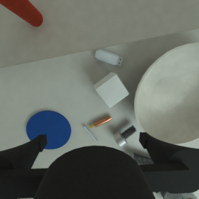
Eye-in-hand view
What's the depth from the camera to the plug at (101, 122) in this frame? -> Approximately 22.8 centimetres.
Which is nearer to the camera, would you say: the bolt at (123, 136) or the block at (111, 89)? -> the block
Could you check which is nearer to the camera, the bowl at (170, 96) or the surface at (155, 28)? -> The bowl at (170, 96) is closest.
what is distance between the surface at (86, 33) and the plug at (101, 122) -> Around 69.7 centimetres, point to point.
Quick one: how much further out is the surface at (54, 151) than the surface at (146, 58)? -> It's 4.0 centimetres farther away.
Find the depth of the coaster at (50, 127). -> Depth: 22.9 centimetres.
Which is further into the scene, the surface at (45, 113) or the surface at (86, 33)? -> The farther one is the surface at (86, 33).
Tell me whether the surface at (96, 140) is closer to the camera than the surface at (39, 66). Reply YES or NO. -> NO
